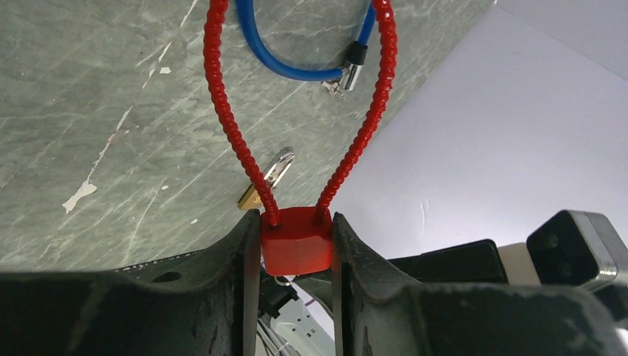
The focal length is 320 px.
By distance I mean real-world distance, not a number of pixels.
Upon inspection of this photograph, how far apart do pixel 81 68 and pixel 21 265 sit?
0.200 m

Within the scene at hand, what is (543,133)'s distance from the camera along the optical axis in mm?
691

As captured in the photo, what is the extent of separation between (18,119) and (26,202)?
0.079 m

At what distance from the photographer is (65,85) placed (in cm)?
20.2

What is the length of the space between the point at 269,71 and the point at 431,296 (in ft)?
1.066

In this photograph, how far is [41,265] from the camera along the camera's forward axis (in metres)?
0.295

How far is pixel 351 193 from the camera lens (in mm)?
856

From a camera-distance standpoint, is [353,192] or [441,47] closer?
[441,47]

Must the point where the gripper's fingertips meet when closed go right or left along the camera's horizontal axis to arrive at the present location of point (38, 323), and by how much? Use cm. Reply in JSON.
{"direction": "left", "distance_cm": 2.1}

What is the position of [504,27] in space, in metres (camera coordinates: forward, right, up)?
(0.728, 0.441, 0.351)

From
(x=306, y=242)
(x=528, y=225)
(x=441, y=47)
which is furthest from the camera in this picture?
(x=528, y=225)

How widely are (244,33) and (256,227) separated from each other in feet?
0.669

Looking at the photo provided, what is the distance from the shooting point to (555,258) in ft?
0.613

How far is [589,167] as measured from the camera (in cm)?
65.9

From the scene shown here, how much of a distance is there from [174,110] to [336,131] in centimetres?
33.8

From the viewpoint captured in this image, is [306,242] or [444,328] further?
[306,242]

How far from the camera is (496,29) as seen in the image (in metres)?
0.734

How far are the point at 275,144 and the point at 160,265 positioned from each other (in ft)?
0.788

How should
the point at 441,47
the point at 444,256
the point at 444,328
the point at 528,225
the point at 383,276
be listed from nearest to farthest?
the point at 444,328 < the point at 383,276 < the point at 444,256 < the point at 441,47 < the point at 528,225

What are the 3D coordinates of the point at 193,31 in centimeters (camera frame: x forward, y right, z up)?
(23.8, -9.0, 11.1)

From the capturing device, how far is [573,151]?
670mm

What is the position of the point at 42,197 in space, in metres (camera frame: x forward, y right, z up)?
(0.246, -0.211, -0.014)

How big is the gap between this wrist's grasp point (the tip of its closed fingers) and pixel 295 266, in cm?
2.3

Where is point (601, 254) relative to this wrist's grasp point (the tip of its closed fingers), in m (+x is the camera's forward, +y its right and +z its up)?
(0.016, 0.157, -0.021)

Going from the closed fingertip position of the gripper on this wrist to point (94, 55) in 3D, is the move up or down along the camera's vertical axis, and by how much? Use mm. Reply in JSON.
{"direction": "up", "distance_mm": 97}

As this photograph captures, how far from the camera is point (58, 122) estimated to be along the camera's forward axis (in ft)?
0.705

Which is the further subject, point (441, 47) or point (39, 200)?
point (441, 47)
